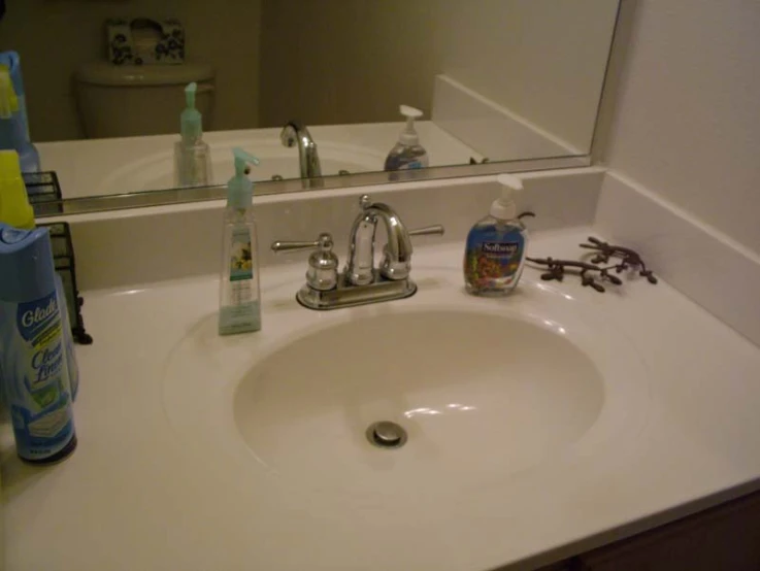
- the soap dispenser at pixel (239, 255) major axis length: 0.18 meters.
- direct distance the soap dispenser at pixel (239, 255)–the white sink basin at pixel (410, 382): 0.26 meters.
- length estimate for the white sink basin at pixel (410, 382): 0.51 meters.
